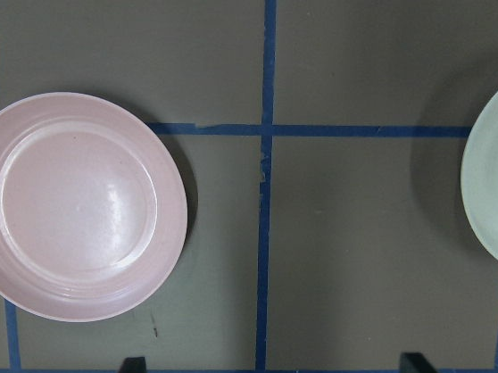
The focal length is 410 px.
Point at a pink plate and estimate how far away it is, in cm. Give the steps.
Position in the image: (70, 198)
Edge pixels: (70, 93), (70, 320)
Apparent size = 320 - 93 = 227 px
Real size: about 20.0 cm
Depth = focal length * real size / apparent size = 410 * 20.0 / 227 = 36.1 cm
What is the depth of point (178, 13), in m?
0.34
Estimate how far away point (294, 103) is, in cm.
35.2
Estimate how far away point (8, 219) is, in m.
0.36
